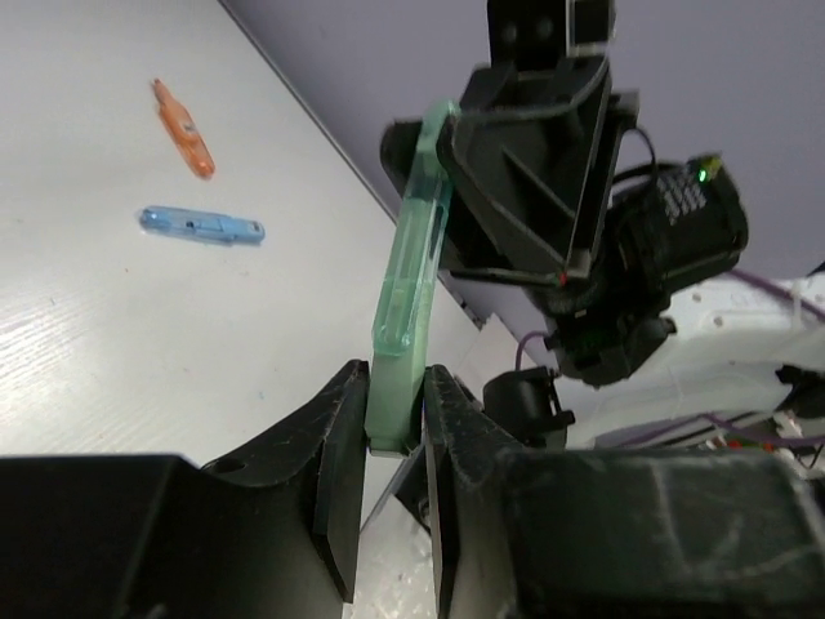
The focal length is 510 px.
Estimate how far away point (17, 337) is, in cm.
31.7
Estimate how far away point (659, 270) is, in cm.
27.5
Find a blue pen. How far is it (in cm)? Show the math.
Location: (168, 219)
Endpoints: (139, 216), (264, 234)
Apparent size = sqrt((264 - 139)^2 + (234 - 216)^2) = 126 px
True size ≈ 11.3 cm
Distance = focal length * true size / apparent size = 510 * 11.3 / 126 = 45.7 cm
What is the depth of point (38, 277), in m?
0.343
